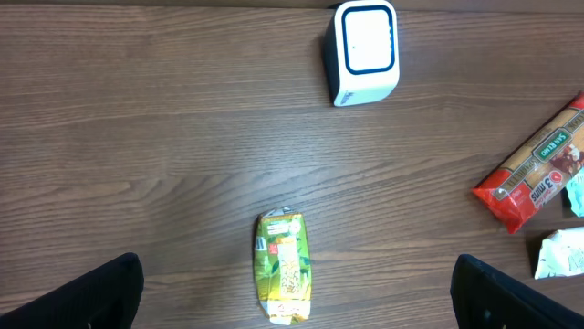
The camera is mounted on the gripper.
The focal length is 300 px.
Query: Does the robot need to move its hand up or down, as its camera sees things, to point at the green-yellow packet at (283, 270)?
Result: down
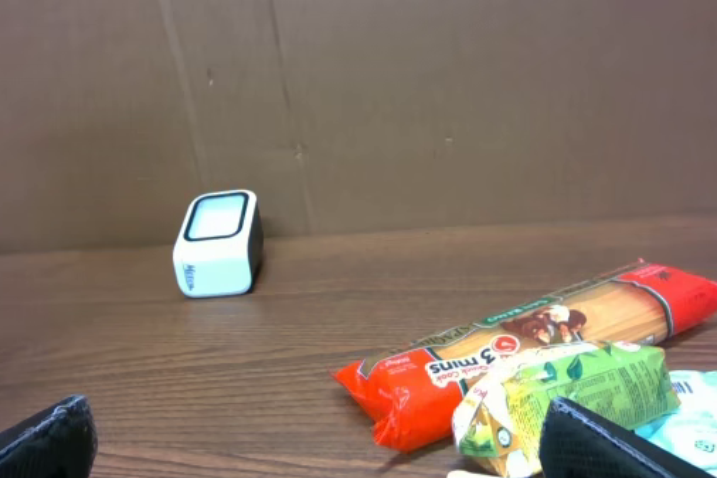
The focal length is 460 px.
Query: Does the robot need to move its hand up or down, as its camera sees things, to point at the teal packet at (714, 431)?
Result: down
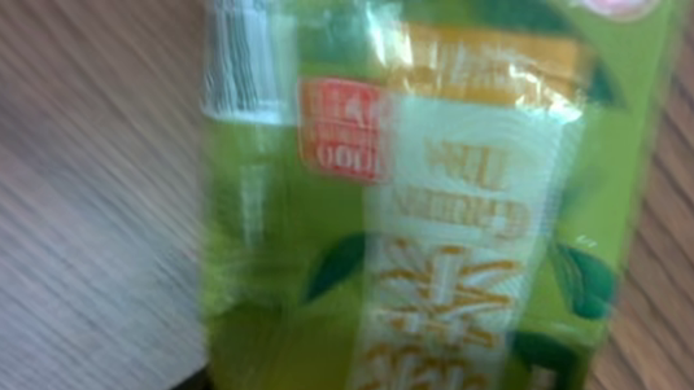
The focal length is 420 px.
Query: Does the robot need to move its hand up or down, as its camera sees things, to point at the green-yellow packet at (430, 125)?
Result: up
